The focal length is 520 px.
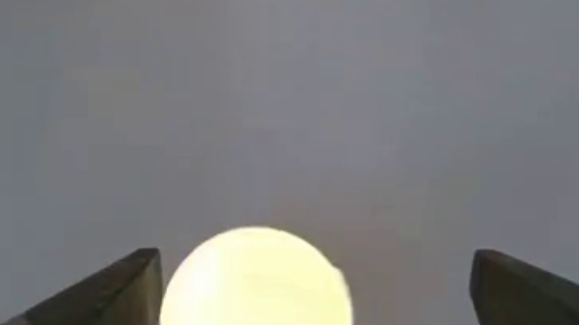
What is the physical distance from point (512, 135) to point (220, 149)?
0.356 ft

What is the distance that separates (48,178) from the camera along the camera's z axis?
17.8 cm

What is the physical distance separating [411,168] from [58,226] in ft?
0.417

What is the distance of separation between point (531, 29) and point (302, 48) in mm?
88

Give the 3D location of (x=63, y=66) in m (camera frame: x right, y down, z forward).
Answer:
(-0.080, -0.034, 0.181)

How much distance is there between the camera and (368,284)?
0.612 feet

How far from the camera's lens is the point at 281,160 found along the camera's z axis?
18.7 cm

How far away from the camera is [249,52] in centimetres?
18.8

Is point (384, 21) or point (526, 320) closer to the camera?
point (526, 320)

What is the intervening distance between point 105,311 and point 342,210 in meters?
0.122

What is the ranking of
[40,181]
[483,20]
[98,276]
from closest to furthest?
[98,276], [40,181], [483,20]

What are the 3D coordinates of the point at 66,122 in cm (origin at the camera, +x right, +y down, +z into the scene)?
(-7.8, -1.4, 18.0)

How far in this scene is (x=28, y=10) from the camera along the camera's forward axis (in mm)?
182

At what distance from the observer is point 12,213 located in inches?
6.91

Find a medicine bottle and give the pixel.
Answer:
[255,320]

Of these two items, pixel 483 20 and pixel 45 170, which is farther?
pixel 483 20

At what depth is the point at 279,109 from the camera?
18.8 cm

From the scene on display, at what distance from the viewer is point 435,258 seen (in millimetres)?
190
